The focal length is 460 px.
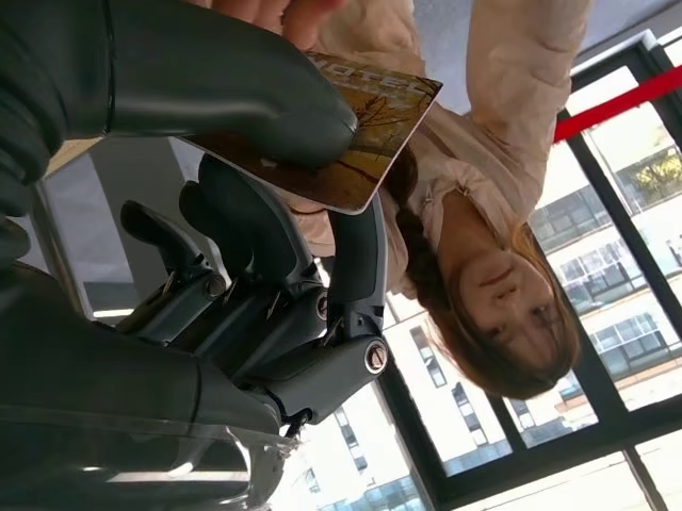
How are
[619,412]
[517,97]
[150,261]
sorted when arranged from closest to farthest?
1. [517,97]
2. [150,261]
3. [619,412]

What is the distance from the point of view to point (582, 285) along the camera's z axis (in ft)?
10.180

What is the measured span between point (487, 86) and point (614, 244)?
9.509ft

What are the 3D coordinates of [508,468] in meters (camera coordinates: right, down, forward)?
(1.115, 1.420, 3.019)

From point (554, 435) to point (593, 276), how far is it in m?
1.090

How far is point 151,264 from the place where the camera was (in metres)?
1.085

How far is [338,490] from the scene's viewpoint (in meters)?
3.238

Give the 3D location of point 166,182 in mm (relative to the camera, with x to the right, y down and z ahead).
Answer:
(-432, -181, 1138)

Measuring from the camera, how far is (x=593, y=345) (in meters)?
2.998

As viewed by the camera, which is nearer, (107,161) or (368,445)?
(107,161)

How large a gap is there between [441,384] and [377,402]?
47.4cm

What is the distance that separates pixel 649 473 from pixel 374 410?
1727 mm

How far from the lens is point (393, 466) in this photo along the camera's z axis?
3165 millimetres

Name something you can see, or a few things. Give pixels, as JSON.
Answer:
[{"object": "room key card", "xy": [378, 139]}]

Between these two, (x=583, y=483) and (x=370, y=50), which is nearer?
(x=370, y=50)

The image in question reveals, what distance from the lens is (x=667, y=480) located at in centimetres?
269.7

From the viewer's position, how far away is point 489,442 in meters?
3.097

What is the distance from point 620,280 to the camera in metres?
3.024
